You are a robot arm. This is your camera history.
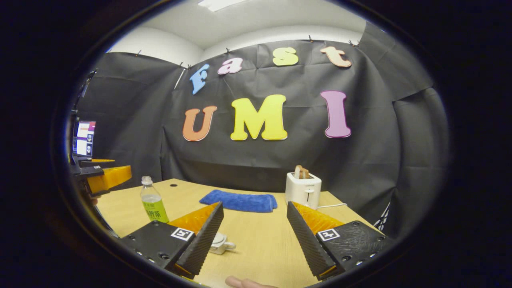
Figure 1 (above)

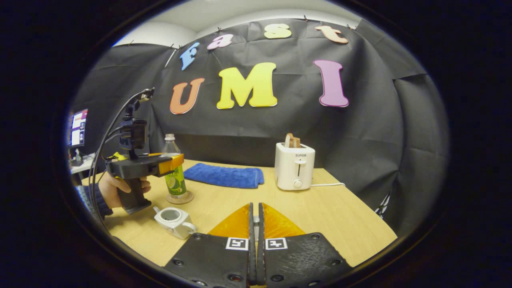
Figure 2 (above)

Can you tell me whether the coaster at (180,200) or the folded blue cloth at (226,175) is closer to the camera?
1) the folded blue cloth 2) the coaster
2
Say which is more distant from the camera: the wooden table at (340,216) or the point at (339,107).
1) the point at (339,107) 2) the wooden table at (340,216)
1
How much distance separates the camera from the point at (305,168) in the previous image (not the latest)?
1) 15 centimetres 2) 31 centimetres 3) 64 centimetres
3
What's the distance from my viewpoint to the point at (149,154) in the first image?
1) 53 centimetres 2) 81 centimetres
2
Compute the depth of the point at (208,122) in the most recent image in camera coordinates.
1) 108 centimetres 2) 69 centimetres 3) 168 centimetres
2
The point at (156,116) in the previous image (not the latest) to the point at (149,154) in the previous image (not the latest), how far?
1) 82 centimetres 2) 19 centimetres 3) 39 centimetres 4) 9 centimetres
3
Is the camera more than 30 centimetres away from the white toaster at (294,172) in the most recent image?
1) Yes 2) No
1
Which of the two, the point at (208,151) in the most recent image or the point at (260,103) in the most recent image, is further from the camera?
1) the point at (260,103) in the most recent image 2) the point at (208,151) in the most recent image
2
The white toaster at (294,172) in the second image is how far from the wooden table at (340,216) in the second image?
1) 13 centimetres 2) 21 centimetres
2
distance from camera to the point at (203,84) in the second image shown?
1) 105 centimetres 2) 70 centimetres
2
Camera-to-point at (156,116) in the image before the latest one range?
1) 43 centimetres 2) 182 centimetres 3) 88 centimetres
3
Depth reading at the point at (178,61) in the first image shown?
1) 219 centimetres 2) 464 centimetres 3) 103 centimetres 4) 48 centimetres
3
